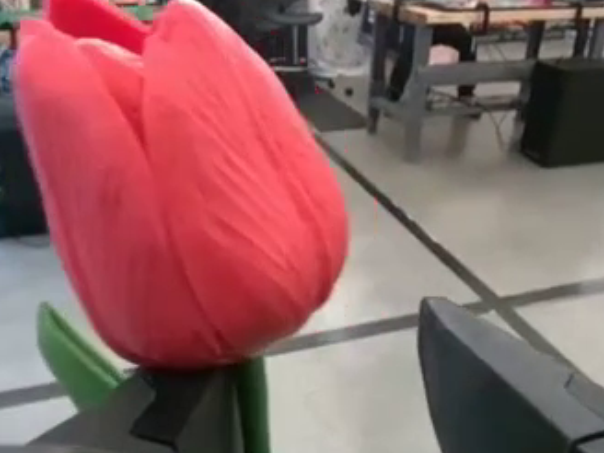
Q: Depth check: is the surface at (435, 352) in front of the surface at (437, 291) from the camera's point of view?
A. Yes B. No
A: A
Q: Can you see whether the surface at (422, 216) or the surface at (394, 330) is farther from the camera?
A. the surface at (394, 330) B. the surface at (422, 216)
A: B
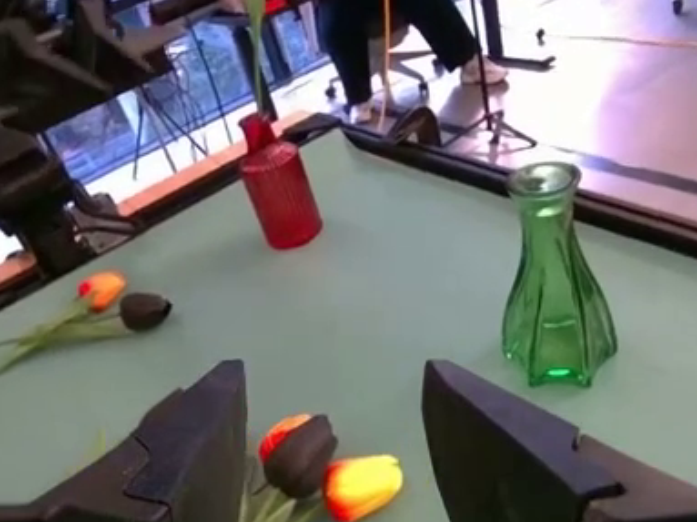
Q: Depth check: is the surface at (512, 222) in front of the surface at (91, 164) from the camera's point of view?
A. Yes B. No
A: A
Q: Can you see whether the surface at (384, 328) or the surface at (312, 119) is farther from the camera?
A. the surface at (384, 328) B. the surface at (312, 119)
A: B
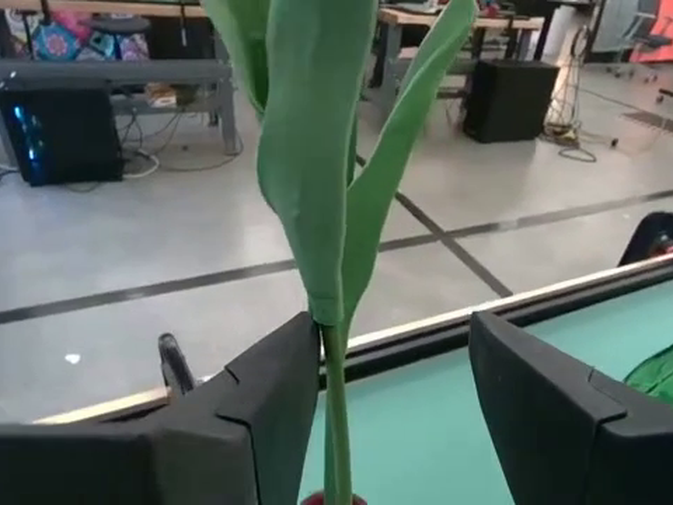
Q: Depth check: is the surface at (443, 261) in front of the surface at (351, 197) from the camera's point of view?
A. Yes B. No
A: B
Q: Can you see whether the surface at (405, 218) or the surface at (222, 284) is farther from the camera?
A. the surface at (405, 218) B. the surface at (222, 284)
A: A
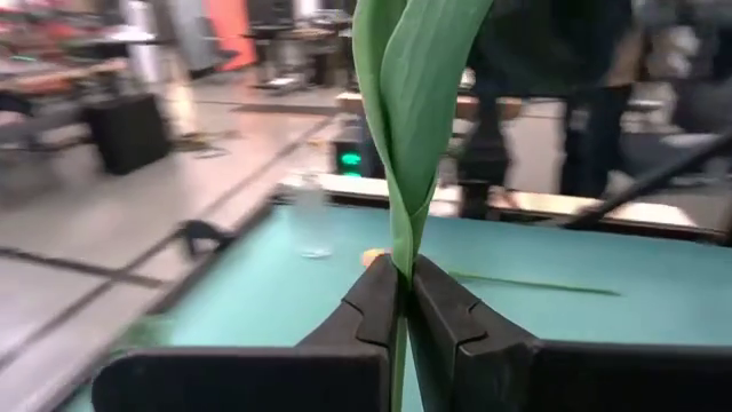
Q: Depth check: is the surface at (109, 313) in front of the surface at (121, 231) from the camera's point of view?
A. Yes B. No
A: A
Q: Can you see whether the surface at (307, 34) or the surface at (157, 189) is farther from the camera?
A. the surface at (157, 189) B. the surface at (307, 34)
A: B
